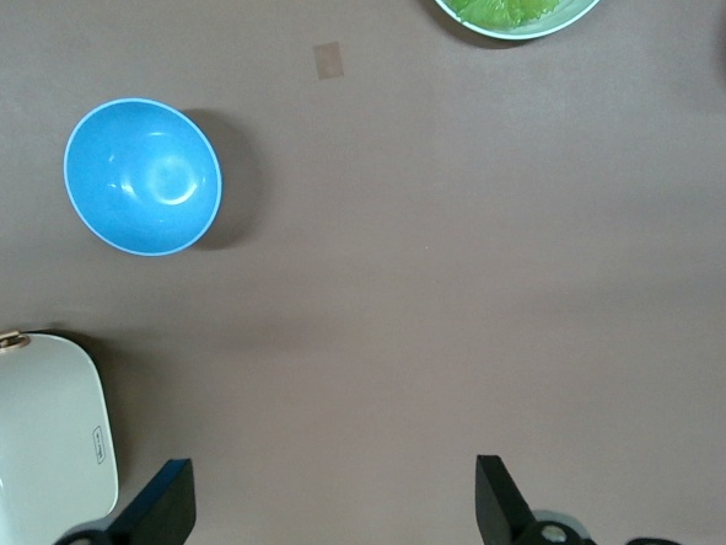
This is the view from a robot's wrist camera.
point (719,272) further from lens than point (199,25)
Yes.

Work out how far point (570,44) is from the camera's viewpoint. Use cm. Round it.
Its depth is about 44 cm.

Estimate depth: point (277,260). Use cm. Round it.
49 cm from the camera.

